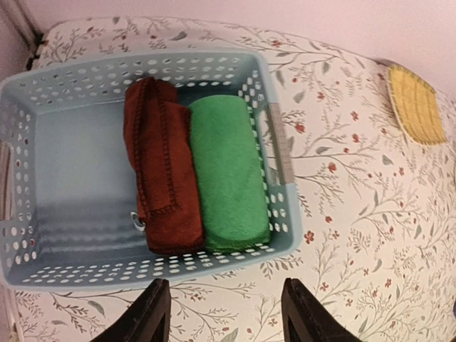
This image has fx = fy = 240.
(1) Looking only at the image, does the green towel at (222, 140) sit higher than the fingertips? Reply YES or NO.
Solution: YES.
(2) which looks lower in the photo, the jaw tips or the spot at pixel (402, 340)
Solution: The spot at pixel (402, 340).
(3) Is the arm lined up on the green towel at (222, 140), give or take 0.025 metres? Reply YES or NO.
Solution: YES.
